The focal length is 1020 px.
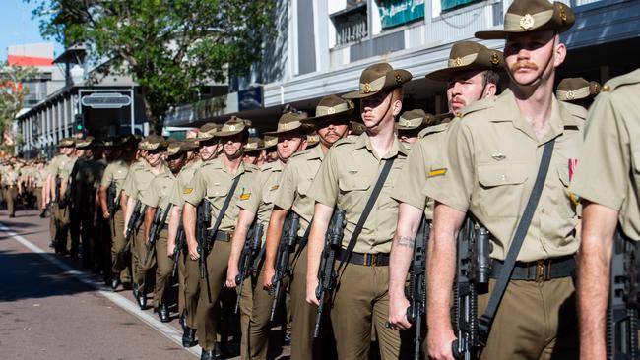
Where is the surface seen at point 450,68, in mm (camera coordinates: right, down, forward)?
(715, -612, 5598)

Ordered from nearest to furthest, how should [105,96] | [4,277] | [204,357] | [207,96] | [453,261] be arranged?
1. [453,261]
2. [204,357]
3. [4,277]
4. [105,96]
5. [207,96]

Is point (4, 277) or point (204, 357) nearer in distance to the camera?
point (204, 357)

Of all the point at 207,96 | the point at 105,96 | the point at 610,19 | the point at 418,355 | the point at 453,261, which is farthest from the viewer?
the point at 207,96

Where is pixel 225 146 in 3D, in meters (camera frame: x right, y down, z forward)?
(-0.87, -0.32, 9.48)

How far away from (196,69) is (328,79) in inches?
283

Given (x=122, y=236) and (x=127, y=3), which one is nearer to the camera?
(x=122, y=236)

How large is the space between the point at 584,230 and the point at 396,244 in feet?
6.08

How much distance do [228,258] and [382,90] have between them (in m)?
3.57

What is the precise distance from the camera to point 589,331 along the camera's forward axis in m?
3.18

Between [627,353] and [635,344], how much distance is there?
42 millimetres

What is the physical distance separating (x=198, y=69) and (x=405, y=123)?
2093cm

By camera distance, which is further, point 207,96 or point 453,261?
point 207,96

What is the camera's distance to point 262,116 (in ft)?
103

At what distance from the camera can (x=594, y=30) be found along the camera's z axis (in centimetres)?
1355

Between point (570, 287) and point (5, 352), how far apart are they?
6.81m

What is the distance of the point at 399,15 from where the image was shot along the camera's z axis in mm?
25094

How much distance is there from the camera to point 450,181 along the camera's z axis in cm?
398

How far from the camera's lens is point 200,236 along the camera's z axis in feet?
30.9

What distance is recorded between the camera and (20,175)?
1580 inches

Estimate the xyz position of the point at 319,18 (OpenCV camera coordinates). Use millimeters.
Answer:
(-14, -4693, 29609)

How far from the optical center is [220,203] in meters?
9.50

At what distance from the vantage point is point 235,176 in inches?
373
